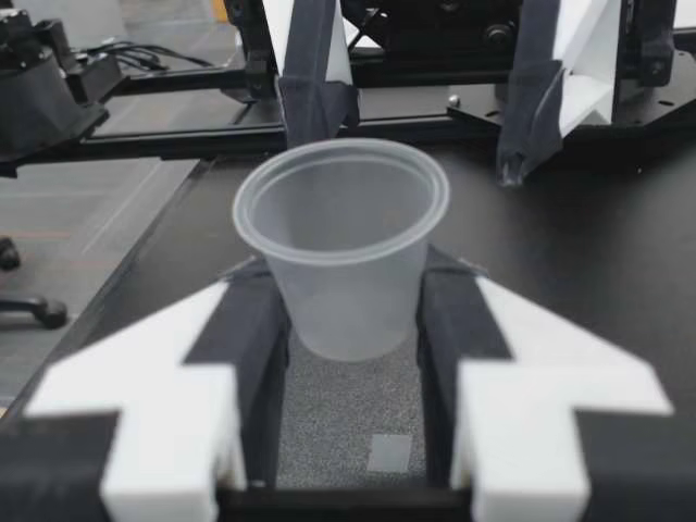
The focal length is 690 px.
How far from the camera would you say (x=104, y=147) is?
66.8 cm

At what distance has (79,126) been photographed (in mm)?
683

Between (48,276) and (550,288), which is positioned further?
(48,276)

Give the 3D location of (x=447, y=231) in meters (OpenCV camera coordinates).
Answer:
(0.069, -0.027, 0.468)

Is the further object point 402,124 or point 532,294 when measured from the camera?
point 402,124

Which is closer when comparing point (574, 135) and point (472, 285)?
point (472, 285)

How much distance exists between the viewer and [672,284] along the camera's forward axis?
1.267 ft

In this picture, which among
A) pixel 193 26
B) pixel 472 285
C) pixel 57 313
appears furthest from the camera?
pixel 193 26

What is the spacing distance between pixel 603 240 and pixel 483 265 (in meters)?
0.077

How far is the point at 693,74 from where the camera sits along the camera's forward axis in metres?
0.545

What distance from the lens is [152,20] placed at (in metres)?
4.259

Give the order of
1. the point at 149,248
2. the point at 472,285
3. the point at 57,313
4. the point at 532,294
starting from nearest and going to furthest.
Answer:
the point at 472,285 → the point at 532,294 → the point at 149,248 → the point at 57,313

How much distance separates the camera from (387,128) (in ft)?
1.960

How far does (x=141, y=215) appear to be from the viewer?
2.242 metres

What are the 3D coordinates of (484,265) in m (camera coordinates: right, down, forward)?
(0.086, -0.003, 0.427)

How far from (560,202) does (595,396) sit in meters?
0.435

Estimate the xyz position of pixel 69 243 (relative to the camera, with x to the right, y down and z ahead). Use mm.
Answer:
(-854, -87, 2145)

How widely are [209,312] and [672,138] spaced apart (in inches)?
20.85

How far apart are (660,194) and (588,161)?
6.9cm

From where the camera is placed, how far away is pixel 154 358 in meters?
0.074

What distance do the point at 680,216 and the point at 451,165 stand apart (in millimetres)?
176

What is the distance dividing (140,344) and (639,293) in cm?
35.8

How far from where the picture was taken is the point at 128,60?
2.703 ft
